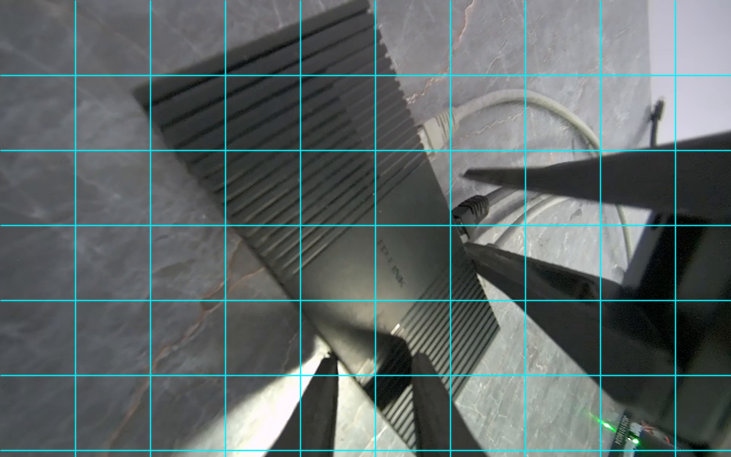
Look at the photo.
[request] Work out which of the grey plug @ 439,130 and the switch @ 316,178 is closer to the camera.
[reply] The switch.
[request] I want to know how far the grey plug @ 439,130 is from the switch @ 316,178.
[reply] 2.7 inches.
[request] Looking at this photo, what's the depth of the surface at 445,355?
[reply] 4.2 inches.
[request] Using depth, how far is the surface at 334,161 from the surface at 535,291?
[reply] 3.5 inches.
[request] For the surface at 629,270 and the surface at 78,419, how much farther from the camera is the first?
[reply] 1.9 inches.
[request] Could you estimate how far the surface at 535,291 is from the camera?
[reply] 3.9 inches.
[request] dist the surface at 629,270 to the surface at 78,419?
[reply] 8.1 inches.
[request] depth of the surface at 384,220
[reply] 3.5 inches.
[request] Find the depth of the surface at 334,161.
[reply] 3.1 inches.
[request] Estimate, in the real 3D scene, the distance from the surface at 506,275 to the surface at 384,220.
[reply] 2.3 inches.
